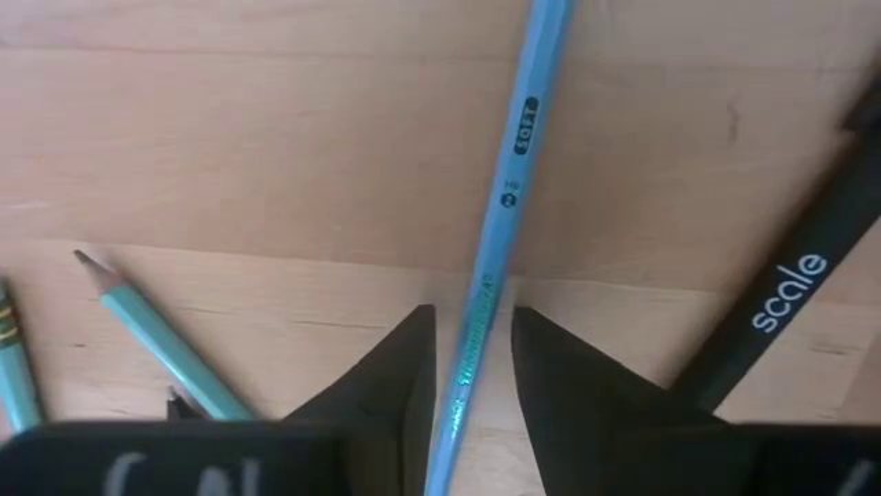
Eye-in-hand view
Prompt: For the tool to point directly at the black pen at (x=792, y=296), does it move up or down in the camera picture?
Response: up

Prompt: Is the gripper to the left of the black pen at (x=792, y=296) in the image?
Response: Yes

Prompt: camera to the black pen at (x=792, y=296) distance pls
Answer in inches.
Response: 3.5

